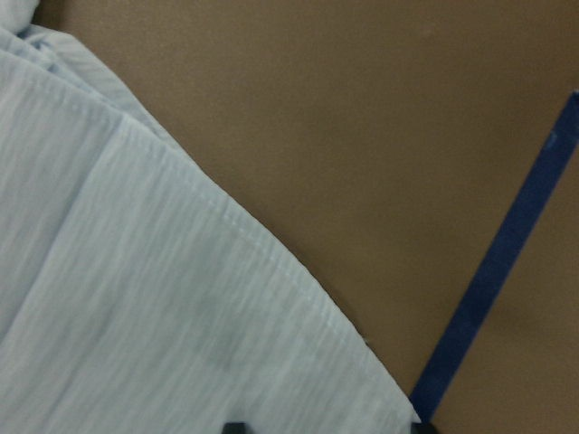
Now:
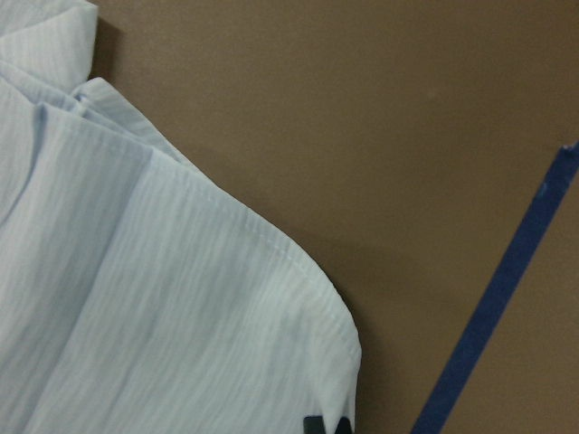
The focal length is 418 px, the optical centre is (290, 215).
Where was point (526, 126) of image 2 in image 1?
[532, 68]
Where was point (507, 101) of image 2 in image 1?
[512, 40]
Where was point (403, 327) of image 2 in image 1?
[393, 298]
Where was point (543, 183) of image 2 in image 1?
[552, 133]
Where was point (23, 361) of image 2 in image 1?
out of view
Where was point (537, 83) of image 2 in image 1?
[545, 20]
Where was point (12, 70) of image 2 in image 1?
out of view
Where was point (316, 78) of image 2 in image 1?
[295, 13]
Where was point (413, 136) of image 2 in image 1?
[405, 79]
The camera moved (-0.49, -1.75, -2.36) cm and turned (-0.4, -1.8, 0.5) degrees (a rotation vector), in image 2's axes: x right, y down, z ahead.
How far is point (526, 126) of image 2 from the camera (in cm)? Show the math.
Same point in image 1: (532, 68)
Lens distortion: small
Without the rotation = (532, 68) rotated by (0.4, 1.8, -0.5) degrees = (549, 60)
Shift in y = 60 - 126 = -66 px
Pixels from centre = 60 - 215 = -155 px
Depth = (focal length · move down - pixels from centre · move ahead) / shift = (418 · (-1.75) - (-155) · (-2.36)) / (-66) = (-731.5 - 365.8) / (-66) = -1097.3 / (-66) = 16.6 cm
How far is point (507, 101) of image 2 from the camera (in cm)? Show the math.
Same point in image 1: (512, 40)
Lens distortion: small
Without the rotation = (512, 40) rotated by (0.4, 1.8, -0.5) degrees = (528, 31)
Shift in y = 31 - 101 = -70 px
Pixels from centre = 31 - 215 = -184 px
Depth = (focal length · move down - pixels from centre · move ahead) / shift = (418 · (-1.75) - (-184) · (-2.36)) / (-70) = (-731.5 - 434.24) / (-70) = -1165.74 / (-70) = 16.7 cm
